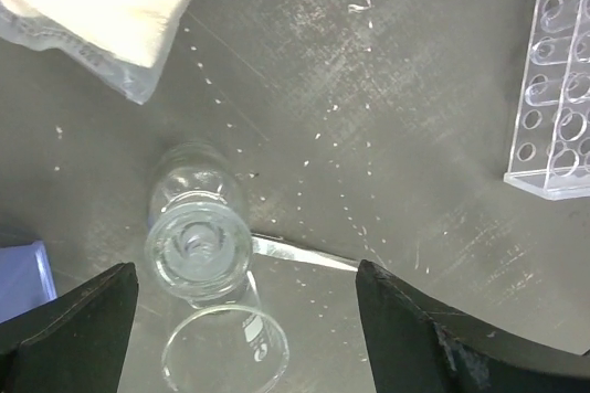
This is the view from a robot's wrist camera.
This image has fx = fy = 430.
> Is the thin metal spatula at (309, 253) located left of the jaws in this frame? (Y/N)
N
> Is the thin metal spatula at (309, 253) positioned on the right or on the left of the plastic bag at (71, 2), as seen in the image?
Right
> Ignoring left and right, is the thin metal spatula at (309, 253) up or down from the plastic bag at (71, 2) in the picture?
Down
